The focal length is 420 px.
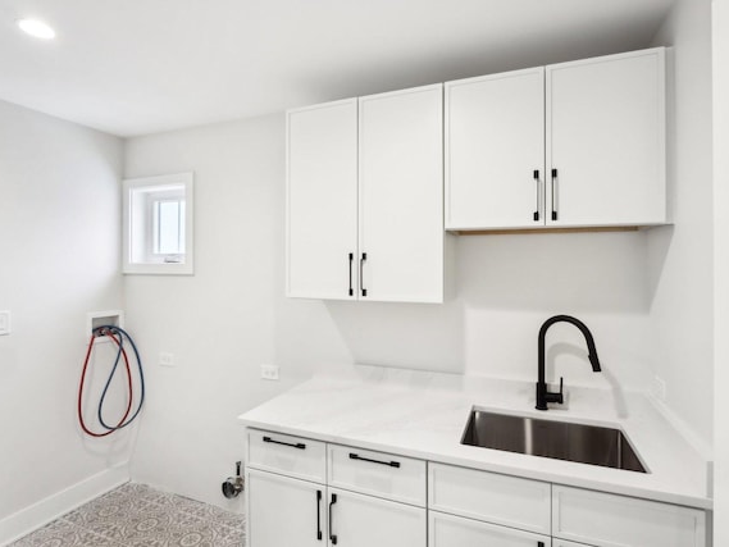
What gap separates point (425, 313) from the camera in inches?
86.3

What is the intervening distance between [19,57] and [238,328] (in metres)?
1.69

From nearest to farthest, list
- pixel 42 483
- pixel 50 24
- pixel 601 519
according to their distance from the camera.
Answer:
pixel 601 519
pixel 50 24
pixel 42 483

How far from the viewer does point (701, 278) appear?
130cm

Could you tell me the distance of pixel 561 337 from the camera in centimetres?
196

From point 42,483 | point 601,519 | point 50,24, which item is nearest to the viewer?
point 601,519

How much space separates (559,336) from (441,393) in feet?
2.05

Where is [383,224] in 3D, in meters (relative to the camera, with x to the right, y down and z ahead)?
(0.09, -0.22, 1.90)

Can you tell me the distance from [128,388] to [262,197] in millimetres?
1722

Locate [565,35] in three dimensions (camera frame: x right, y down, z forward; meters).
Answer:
(0.80, -0.95, 1.68)

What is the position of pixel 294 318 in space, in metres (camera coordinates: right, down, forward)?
(-0.42, 0.27, 2.49)

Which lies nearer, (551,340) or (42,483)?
(551,340)

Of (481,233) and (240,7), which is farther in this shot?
(481,233)

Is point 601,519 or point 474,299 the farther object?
point 474,299

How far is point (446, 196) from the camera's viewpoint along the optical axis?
1.80 meters

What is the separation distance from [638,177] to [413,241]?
2.85 ft

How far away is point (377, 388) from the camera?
7.29 ft

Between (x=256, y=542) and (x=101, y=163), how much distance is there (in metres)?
2.55

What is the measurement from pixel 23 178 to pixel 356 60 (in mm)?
2020

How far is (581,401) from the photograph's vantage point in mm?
1890

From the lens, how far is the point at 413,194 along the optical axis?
6.06ft

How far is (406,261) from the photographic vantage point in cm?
186

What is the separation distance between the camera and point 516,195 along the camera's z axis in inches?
66.8
